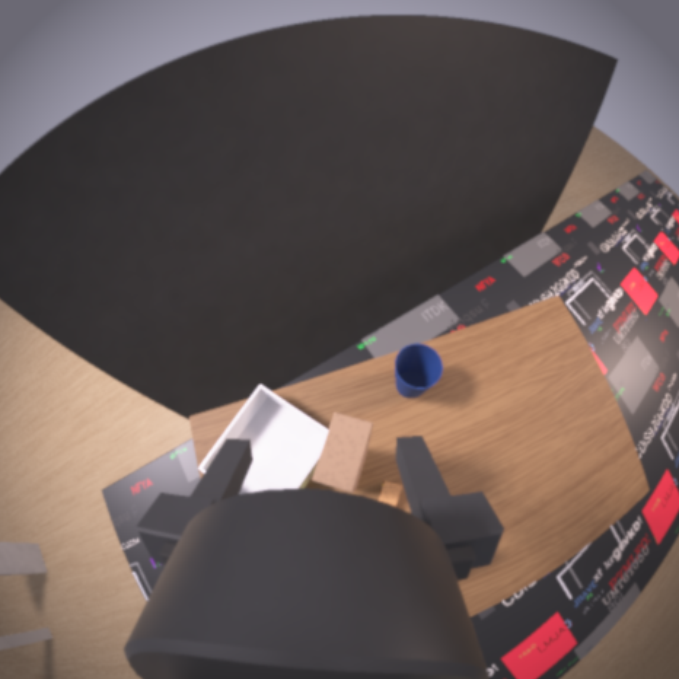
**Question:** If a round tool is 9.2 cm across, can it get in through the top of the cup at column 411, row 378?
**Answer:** No

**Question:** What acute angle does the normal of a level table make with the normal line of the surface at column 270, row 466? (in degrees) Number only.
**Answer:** 0

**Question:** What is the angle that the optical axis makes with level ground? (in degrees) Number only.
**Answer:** 63

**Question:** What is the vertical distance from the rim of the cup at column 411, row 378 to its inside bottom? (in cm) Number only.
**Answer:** 6.7

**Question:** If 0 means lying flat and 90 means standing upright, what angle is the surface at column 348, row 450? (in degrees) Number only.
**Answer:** 0

